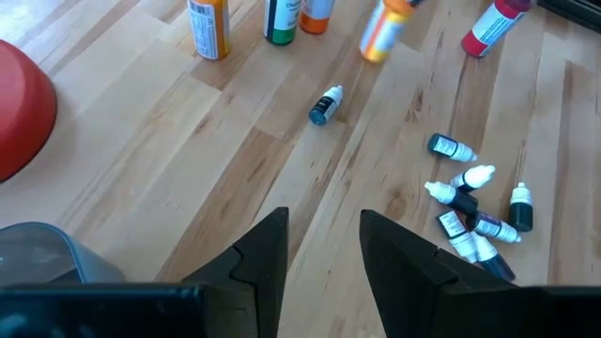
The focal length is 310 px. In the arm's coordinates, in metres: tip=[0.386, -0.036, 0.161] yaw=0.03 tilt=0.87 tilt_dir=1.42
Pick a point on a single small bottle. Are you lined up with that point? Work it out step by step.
Single small bottle: pixel (326, 104)
Spot straight below the gripper: (276, 284)
Error right in the picture ~ 0.037 m
Error up in the picture ~ 0.158 m
Picture right, in the arm's axes = (cos(yaw), sin(yaw)) = (cos(0.03), sin(0.03)) = (1.000, 0.030)
Picture up, in the arm's axes = (-sin(yaw), cos(yaw)) = (-0.030, 1.000)
Move = error right * picture right + error up * picture up = 0.037 * (1.000, 0.030) + 0.158 * (-0.030, 1.000) = (0.032, 0.159) m
Goal = tip + move = (0.386, -0.036) + (0.032, 0.159) = (0.418, 0.123) m
Length of the move = sqrt(0.032**2 + 0.159**2) = 0.162 m
Lined up (within 0.02 m)? 0.162 >= 0.02, so no
